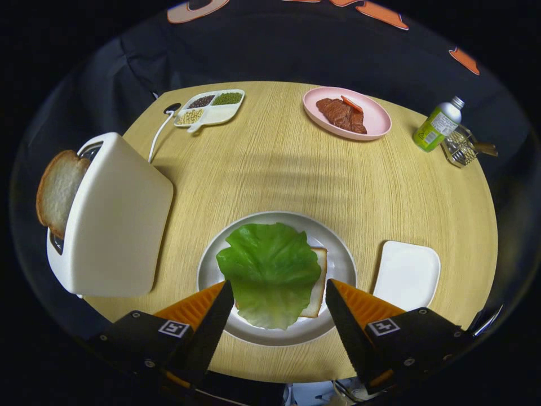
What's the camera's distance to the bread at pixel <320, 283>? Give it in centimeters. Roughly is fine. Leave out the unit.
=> 21
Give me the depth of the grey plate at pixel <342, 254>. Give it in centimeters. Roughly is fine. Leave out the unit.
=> 22
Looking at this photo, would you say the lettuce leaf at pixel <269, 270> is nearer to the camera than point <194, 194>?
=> yes
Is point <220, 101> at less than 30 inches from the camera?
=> yes
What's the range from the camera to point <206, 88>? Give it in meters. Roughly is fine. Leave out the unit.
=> 0.47
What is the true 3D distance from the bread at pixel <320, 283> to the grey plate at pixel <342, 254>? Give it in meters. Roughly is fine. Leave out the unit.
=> 0.05
